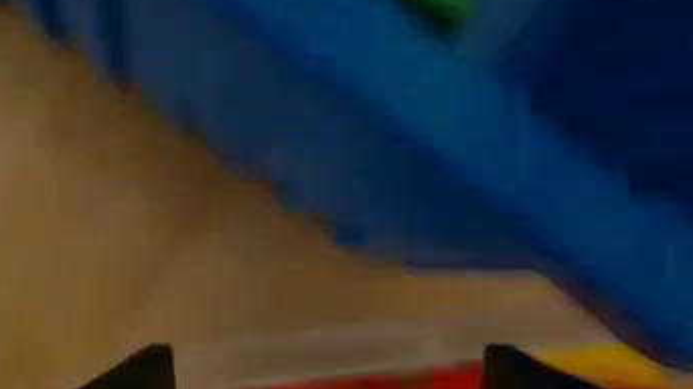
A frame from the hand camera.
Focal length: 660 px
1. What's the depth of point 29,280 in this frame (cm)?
about 26.0 cm
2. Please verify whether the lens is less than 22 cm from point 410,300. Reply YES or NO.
NO
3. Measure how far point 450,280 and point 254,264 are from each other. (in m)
about 0.091 m
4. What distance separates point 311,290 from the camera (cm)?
about 28.7 cm
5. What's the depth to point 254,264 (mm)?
about 282 mm
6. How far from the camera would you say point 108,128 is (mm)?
about 276 mm
